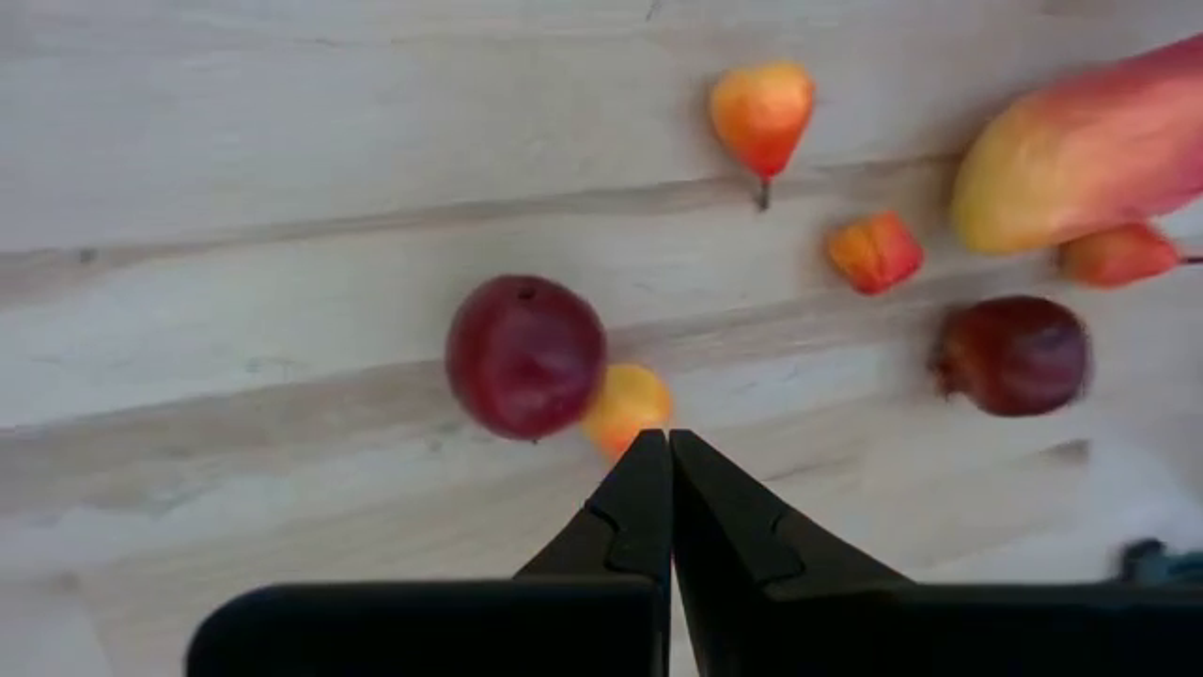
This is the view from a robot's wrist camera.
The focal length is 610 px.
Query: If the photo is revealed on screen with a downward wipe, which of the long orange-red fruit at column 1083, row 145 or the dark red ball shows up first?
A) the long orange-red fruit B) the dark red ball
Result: A
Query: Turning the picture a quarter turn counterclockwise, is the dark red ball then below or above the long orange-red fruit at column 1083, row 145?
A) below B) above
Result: A
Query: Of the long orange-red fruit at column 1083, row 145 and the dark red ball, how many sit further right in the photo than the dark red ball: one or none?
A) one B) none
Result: A
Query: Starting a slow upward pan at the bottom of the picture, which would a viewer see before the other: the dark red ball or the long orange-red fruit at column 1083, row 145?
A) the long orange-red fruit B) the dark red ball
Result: B
